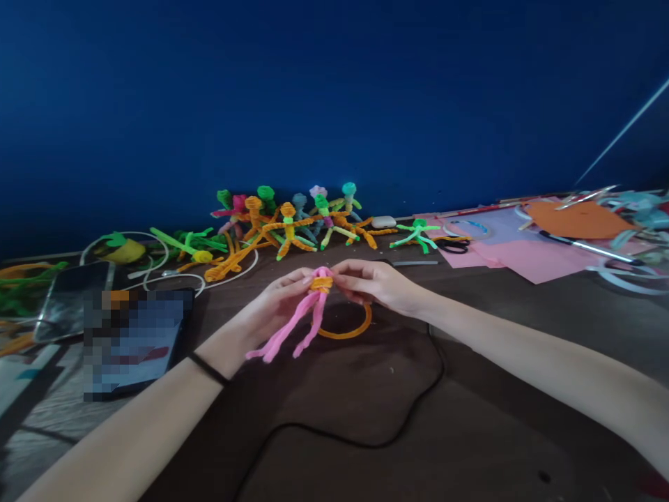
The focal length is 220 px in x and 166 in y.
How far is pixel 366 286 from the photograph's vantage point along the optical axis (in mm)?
234

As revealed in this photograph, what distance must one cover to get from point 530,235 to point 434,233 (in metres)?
0.18

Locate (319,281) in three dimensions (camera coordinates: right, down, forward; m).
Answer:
(-0.015, 0.043, 0.233)

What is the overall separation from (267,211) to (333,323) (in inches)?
11.80

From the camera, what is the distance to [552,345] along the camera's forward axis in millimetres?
201

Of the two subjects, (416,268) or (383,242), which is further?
(383,242)

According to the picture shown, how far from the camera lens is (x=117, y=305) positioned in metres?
0.32

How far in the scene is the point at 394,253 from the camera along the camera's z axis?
0.41 m

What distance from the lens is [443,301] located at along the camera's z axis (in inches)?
8.86

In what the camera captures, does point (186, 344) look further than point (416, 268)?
No

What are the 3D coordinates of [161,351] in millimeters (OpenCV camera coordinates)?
(-204, 158, 265)

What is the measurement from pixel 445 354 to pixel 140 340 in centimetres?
36.1

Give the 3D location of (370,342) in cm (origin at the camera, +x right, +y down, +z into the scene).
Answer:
(4.4, 15.0, 26.9)

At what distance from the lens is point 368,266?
0.26 m

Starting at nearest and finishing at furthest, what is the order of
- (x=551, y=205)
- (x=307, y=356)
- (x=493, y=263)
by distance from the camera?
1. (x=307, y=356)
2. (x=493, y=263)
3. (x=551, y=205)

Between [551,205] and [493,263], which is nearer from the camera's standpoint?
[493,263]

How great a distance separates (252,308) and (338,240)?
25.8cm

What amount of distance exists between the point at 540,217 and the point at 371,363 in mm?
505

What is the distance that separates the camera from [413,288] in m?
0.23

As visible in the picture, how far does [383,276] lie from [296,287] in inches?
3.74

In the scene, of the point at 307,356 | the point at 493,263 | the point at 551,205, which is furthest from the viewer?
the point at 551,205

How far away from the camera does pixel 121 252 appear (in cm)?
39.6

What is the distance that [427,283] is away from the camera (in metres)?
0.35
